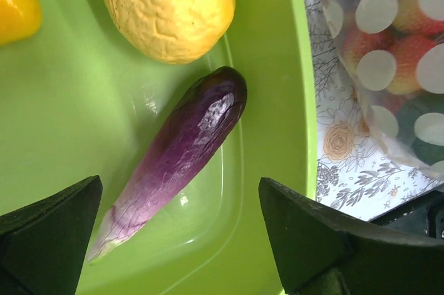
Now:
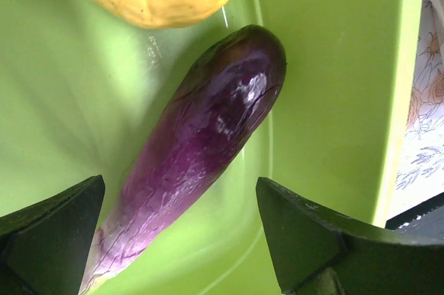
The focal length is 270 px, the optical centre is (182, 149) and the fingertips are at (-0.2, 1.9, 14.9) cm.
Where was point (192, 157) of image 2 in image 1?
[185, 146]
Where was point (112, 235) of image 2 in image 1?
[123, 208]
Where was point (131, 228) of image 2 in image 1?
[138, 200]
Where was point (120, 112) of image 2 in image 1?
[133, 122]
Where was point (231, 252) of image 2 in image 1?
[214, 242]
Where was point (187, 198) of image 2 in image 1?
[181, 179]
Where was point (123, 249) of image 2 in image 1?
[130, 219]
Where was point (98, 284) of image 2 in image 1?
[108, 250]
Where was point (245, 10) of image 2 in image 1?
[222, 60]
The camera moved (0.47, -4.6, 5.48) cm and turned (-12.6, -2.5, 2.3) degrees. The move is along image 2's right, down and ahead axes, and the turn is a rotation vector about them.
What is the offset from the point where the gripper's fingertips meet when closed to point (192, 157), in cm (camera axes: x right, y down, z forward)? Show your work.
Same point in image 1: (185, 146)
Lens distortion: small
With the camera's turn undone = (185, 146) rotated by (12.6, 2.5, -2.3) degrees = (196, 85)
Disparity in y = 85 - 157 = -72 px
Pixels from centre = 85 - 149 = -64 px
Depth = (focal length * move down - pixels from centre * move ahead) / disparity = (270 * (-4.6) - (-64) * 5.48) / (-72) = (-1242 - (-350.72)) / (-72) = -891.28 / (-72) = 12.4 cm
Right of the camera = (x - centre x) * depth / focal length = (192 - 182) * 12.4 / 270 = 0.5 cm
Down from the camera = (y - centre y) * depth / focal length = (157 - 149) * 12.4 / 270 = 0.4 cm
Offset = (right, down, depth) - fingertips = (0.5, 0.4, 12.4) - (-0.2, 1.9, 14.9) = (0.7, -1.5, -2.5) cm
Is that point where the fingertips would close? no
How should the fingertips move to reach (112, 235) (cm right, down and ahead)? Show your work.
Same point in image 1: (123, 208)
Lens distortion: small
With the camera's turn undone = (123, 208) rotated by (12.6, 2.5, -2.3) degrees = (138, 149)
Disparity in y = 149 - 235 = -86 px
Pixels from centre = 149 - 149 = 0 px
Depth = (focal length * move down - pixels from centre * move ahead) / disparity = (270 * (-4.6) - 0 * 5.48) / (-86) = (-1242 - 0) / (-86) = -1242 / (-86) = 14.4 cm
Right of the camera = (x - centre x) * depth / focal length = (112 - 182) * 14.4 / 270 = -3.7 cm
Down from the camera = (y - centre y) * depth / focal length = (235 - 149) * 14.4 / 270 = 4.6 cm
Offset = (right, down, depth) - fingertips = (-3.7, 4.6, 14.4) - (-0.2, 1.9, 14.9) = (-3.5, 2.7, -0.5) cm
Is that point where the fingertips would close? maybe
